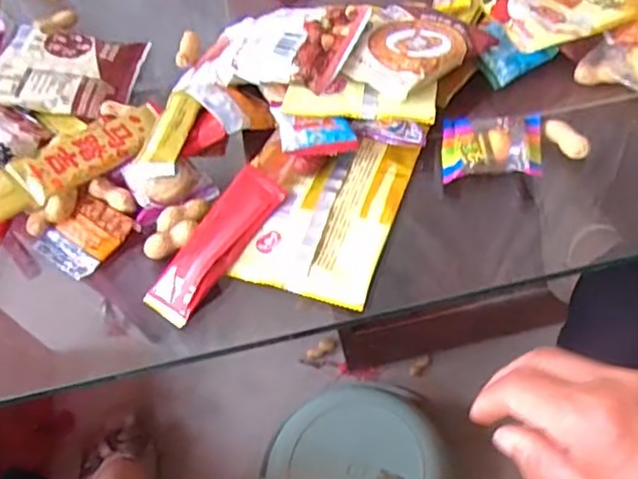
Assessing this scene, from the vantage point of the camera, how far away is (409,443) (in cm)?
68.0

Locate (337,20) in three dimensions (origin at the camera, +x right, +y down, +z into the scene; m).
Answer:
(0.014, -0.151, 0.431)

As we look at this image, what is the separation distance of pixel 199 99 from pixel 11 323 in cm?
53.6

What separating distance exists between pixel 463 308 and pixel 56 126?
47.7 cm

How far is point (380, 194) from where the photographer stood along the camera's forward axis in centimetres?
40.3

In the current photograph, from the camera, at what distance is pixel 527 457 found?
0.892 feet

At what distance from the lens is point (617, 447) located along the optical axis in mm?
224

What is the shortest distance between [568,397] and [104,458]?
2.227 feet

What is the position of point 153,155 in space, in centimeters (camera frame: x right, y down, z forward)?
(-10.4, -5.3, 41.4)

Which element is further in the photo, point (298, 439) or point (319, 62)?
point (298, 439)

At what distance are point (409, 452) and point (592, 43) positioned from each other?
455mm

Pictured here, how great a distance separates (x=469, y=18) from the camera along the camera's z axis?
0.474 m

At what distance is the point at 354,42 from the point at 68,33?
0.765 feet

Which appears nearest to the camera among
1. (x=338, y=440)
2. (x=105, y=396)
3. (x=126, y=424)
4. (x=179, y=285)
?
(x=179, y=285)

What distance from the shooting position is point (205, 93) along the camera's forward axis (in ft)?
1.424

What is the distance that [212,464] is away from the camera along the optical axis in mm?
812

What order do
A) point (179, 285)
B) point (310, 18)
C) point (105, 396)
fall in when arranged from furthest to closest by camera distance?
point (105, 396) > point (310, 18) > point (179, 285)

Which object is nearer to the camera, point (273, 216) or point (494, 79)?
point (273, 216)

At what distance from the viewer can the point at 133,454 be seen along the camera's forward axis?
2.611ft

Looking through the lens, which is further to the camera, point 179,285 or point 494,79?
point 494,79

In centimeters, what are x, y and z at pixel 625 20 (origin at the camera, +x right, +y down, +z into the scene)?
(22.2, -15.9, 43.1)

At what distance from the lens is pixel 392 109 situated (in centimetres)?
41.0

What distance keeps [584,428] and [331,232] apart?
200 millimetres
